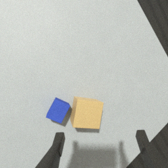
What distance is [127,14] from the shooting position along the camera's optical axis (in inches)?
9.33

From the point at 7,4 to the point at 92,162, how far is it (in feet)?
0.932

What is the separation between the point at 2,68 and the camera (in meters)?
0.200

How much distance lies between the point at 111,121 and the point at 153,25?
0.703ft

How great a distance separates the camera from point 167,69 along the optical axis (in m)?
0.260

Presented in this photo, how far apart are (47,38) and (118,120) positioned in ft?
0.618

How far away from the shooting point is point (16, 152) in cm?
20.6

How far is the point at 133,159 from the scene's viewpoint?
0.817 ft

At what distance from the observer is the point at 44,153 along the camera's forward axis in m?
0.214

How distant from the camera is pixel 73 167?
0.224 meters

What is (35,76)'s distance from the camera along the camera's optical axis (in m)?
0.208

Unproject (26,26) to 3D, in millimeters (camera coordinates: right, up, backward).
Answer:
(-84, 85, -204)

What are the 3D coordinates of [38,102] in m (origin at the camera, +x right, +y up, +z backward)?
(-0.069, -0.028, -0.210)

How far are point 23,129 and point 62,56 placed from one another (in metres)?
0.127

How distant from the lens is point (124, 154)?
243mm

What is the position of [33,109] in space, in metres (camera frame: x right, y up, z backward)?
(-0.076, -0.039, -0.209)
